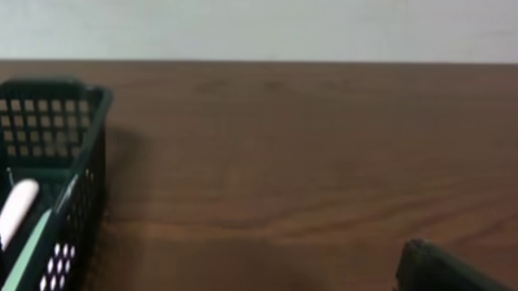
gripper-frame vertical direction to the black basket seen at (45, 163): Down
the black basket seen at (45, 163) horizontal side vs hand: Left
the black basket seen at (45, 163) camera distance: 15.3 inches
